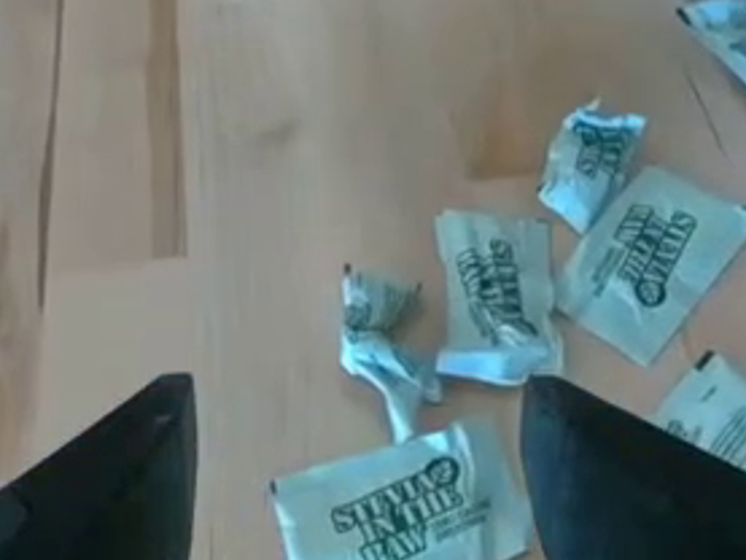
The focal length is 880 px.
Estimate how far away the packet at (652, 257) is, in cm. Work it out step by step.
True span: about 3.4 cm
Opposite edges: (602, 218), (701, 295)
Apparent span = sqrt((701 - 602)^2 + (295 - 218)^2) = 125 px
Distance = focal length * true span / apparent span = 880 * 3.4 / 125 = 23.9 cm
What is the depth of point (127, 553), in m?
0.074
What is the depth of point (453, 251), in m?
0.249
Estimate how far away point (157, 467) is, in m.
0.082
